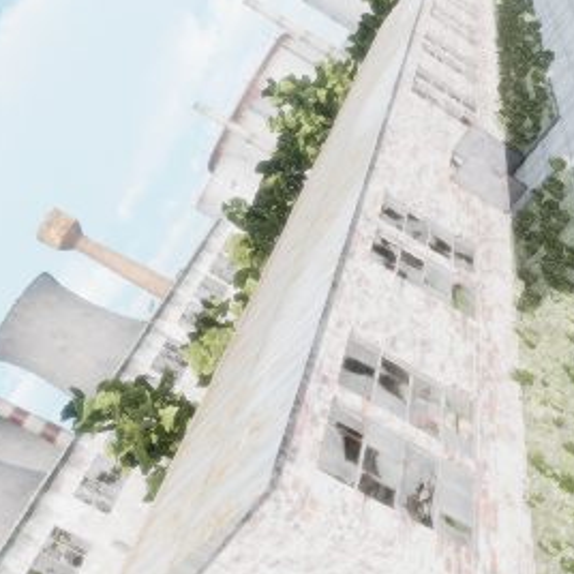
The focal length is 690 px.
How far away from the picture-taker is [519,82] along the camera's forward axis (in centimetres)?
2773

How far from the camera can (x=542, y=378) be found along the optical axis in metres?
14.0

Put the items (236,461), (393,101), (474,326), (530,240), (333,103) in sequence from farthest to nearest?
1. (333,103)
2. (393,101)
3. (530,240)
4. (474,326)
5. (236,461)

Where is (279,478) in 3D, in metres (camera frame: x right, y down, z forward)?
(-0.09, 2.89, 10.64)

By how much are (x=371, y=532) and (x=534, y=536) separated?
3.49 meters

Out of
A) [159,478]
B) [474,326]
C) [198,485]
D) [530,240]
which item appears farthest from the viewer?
[159,478]

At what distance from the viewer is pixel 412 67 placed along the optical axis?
27636 millimetres

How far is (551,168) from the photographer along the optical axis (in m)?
20.3

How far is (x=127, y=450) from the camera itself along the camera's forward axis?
97.5 ft

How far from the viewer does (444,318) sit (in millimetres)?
15814

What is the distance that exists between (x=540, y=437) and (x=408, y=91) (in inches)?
628

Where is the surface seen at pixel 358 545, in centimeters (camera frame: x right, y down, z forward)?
(114, 395, 1075)

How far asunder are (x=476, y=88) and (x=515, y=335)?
16.8 meters

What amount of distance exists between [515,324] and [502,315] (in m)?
0.73

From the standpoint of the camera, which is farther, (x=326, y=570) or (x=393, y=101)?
(x=393, y=101)

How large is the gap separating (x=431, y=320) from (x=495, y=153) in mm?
9963

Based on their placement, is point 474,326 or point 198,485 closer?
point 198,485

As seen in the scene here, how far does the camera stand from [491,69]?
3343 centimetres

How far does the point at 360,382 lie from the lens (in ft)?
89.8

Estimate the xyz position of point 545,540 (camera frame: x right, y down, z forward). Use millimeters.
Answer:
(4494, 4367, 11858)

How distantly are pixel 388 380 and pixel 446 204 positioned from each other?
7119 millimetres

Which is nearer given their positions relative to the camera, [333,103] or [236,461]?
[236,461]

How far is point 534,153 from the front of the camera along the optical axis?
2243 cm
